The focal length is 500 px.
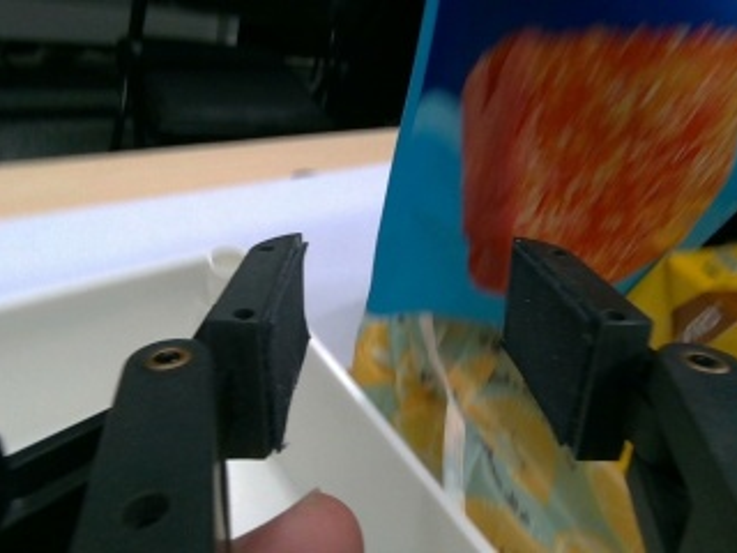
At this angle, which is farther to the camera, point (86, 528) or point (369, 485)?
point (369, 485)

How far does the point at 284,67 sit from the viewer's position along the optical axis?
1212 mm

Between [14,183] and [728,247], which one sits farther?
[14,183]

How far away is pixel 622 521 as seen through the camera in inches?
6.66

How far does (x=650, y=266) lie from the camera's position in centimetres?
16.5

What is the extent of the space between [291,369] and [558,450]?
13.9 centimetres

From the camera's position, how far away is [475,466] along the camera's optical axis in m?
0.18

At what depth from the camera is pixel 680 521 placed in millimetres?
66

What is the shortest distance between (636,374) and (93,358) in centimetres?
20.5

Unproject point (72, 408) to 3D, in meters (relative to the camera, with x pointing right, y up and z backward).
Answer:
(-0.129, -0.058, -0.217)

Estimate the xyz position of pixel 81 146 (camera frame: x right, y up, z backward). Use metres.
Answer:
(-0.828, 0.376, -1.444)

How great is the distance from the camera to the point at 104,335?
20.5 cm

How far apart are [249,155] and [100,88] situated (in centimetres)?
156.7

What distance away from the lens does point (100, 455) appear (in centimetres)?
5.5

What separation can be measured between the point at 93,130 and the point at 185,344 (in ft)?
5.63

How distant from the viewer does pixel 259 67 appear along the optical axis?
3.811ft

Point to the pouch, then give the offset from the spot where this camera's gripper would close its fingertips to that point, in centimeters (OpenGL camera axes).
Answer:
(602, 150), offset (5.8, 3.9, -3.4)

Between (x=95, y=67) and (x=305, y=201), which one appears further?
(x=95, y=67)
